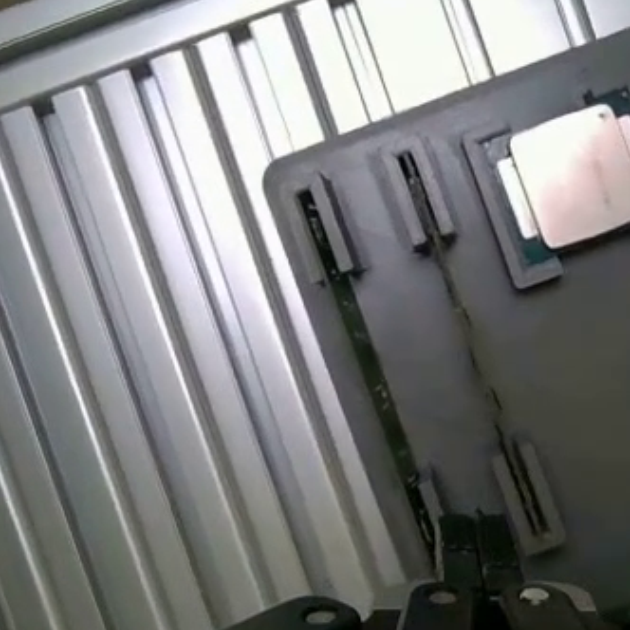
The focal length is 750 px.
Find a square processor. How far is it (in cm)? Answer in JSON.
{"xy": [579, 162], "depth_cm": 25.3}
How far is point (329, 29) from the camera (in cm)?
27.7
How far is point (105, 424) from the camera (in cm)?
28.2
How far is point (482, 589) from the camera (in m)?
0.121
